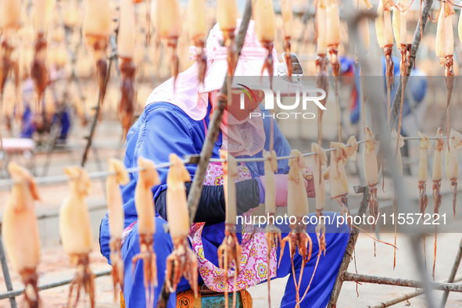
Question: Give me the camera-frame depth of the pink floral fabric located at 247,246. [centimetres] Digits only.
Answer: 271.5

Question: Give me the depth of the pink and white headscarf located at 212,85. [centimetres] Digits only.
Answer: 258.2

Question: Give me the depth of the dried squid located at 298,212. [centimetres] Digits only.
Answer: 231.6

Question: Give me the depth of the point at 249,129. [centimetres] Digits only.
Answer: 285.9

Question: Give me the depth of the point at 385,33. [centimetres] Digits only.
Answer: 246.1

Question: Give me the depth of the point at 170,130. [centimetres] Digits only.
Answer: 256.2

